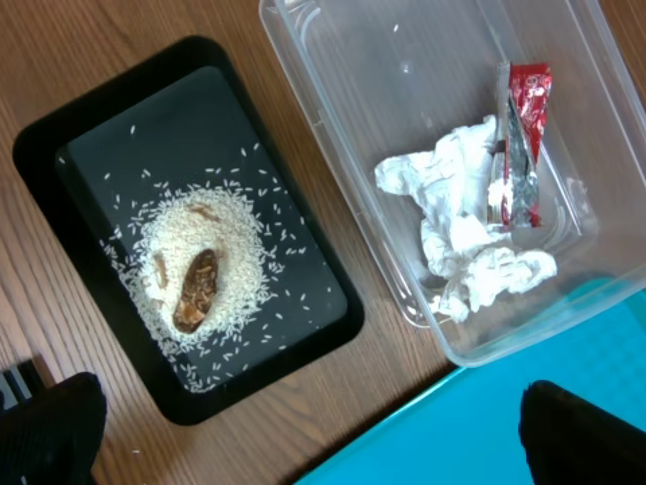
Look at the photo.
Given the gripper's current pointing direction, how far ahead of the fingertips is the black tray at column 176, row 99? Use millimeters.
Around 313mm forward.
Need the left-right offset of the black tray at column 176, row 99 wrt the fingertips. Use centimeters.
Estimate: 11.7cm left.
